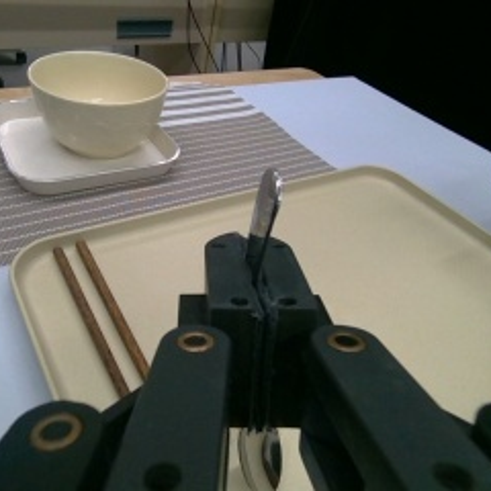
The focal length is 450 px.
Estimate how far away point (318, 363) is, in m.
0.070
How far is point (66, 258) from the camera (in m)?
0.301
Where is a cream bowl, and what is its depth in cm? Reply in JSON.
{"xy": [101, 88], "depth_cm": 44.1}
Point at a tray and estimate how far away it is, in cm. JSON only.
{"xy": [52, 170], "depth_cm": 38.5}
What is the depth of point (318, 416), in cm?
7.5
